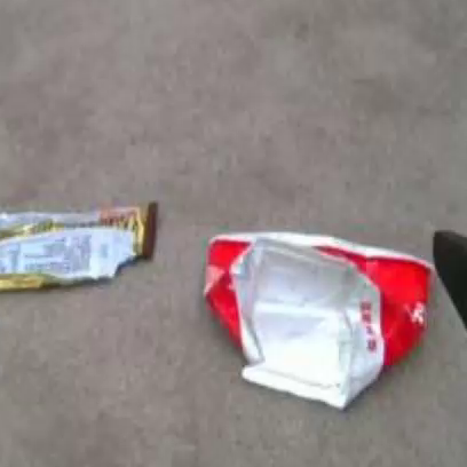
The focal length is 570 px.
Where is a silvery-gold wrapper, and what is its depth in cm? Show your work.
Pixel: (31, 250)
Endpoints: (35, 211), (37, 287)
Apparent size = sqrt((37 - 35)^2 + (287 - 211)^2) = 76 px
Real size ≈ 6.2 cm
Depth = focal length * real size / apparent size = 570 * 6.2 / 76 = 46.5 cm
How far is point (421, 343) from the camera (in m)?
0.38
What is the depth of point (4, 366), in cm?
40.7
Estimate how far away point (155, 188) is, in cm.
50.5
